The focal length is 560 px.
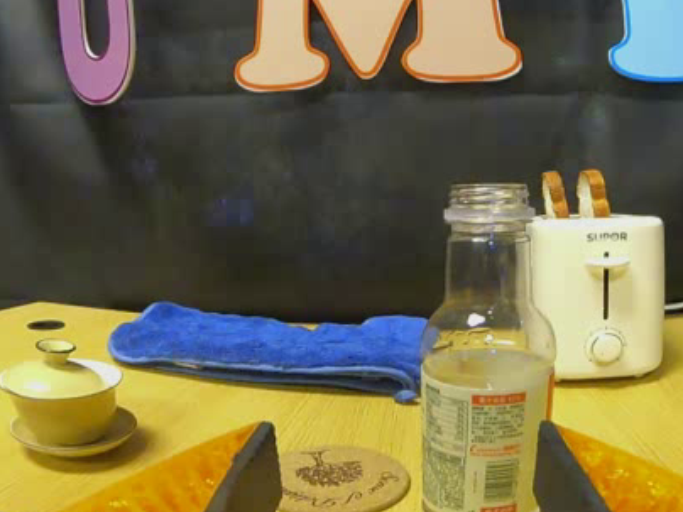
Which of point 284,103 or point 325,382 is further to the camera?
point 284,103

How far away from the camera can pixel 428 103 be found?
2.266ft

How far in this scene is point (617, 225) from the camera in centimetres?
45.1

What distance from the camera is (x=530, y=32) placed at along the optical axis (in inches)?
25.40

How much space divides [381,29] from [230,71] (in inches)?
8.95

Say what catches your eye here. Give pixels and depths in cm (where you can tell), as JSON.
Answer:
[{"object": "teacup", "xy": [65, 399], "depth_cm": 31.5}, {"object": "water bottle", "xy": [484, 372]}, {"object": "coaster", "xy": [344, 480], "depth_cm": 33.6}]

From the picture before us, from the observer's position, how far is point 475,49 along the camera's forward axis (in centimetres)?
66.1

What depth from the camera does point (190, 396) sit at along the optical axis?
49.4cm

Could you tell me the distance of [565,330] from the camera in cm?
48.3

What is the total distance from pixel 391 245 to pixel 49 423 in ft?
1.720

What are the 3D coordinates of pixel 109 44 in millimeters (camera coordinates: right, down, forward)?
(-380, -361, 742)

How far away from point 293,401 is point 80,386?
210 millimetres

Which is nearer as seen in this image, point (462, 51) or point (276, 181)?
point (462, 51)

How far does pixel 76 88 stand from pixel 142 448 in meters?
0.672

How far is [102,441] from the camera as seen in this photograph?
339 mm

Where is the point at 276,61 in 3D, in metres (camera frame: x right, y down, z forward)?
(-0.098, -0.304, 0.710)

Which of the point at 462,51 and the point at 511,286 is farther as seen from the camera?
the point at 462,51

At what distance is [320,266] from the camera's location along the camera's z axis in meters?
0.769
